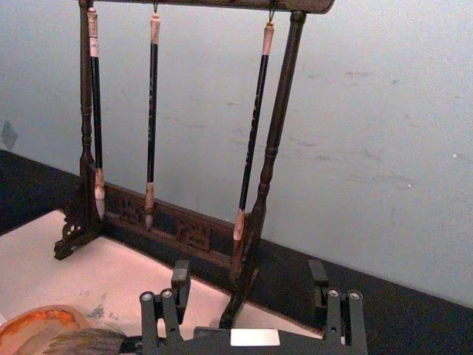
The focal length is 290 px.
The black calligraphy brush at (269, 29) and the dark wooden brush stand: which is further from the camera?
The dark wooden brush stand
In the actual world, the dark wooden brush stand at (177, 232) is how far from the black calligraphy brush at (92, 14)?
27.0 cm
